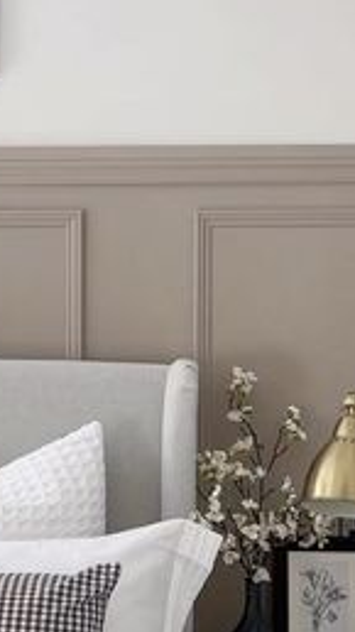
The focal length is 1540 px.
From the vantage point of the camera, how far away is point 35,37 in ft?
11.5

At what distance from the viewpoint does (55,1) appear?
3519 mm

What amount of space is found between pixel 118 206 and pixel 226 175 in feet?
0.82

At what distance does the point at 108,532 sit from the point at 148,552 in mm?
416

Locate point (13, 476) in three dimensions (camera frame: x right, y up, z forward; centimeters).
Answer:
(-33, -32, 309)

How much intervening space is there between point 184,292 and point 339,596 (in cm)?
76

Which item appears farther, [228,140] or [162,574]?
[228,140]

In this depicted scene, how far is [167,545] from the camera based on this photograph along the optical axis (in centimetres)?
285

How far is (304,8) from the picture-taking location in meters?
3.54

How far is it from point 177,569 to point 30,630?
428 mm

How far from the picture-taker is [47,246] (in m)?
3.49

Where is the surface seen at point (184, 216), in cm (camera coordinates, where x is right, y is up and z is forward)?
(2, 22, 350)

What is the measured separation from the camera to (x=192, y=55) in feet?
11.6

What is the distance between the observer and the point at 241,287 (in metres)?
3.49

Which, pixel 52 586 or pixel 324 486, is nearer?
pixel 52 586

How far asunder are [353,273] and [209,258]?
0.33 meters

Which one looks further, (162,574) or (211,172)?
(211,172)

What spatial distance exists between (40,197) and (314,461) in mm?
861

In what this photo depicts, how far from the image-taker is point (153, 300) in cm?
348

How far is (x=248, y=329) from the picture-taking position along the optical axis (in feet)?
11.4

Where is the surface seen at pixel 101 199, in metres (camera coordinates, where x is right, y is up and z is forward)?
(-0.17, 0.26, 3.49)
